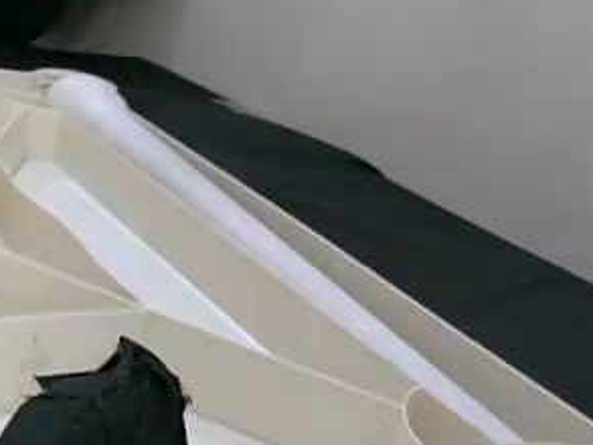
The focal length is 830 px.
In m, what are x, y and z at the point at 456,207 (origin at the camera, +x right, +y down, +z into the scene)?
(0.136, -0.013, 0.693)

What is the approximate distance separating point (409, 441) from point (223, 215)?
0.156 m

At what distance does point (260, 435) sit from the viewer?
28.1 cm

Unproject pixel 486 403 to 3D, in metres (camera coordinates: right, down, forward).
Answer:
(0.072, 0.068, 0.304)

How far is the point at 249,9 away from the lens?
81.7cm

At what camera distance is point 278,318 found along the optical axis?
13.55 inches

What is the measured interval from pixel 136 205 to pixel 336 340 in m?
0.142

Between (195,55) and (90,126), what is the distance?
0.413m

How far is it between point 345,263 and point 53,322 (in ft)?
0.464

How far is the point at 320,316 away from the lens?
1.080 ft

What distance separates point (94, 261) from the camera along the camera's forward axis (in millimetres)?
357

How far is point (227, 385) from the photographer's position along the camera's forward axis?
0.917 ft

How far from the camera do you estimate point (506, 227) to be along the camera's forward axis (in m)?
0.655

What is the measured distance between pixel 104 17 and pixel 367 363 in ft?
2.246

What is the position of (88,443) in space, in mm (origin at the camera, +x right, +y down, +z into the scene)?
(-19, 20, 77)

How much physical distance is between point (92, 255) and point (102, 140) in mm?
100

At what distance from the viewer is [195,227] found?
38.4cm

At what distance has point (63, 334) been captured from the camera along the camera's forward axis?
0.262 metres
